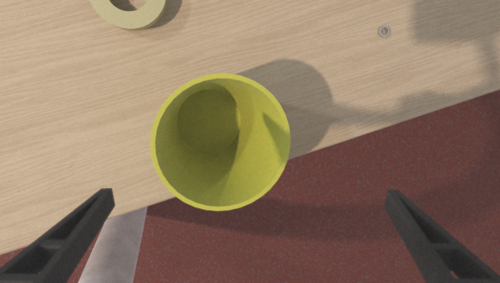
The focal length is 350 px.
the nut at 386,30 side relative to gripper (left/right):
right
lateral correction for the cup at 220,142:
left
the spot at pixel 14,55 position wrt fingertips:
left: 186 mm, then up: 21 mm, then forward: 163 mm
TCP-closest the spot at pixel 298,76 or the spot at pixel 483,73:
the spot at pixel 298,76
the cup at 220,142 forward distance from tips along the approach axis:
179 mm
